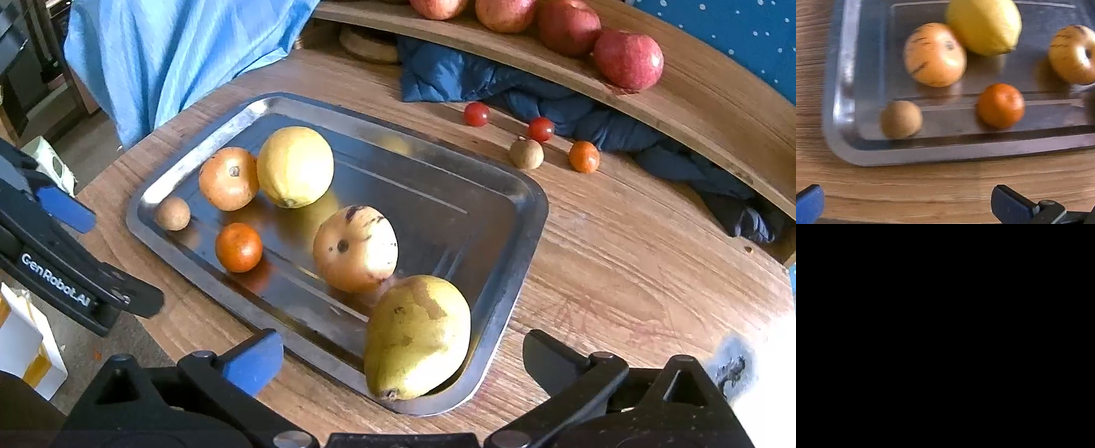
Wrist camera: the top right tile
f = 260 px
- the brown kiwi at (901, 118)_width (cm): 3.1
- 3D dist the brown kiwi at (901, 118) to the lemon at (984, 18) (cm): 9.5
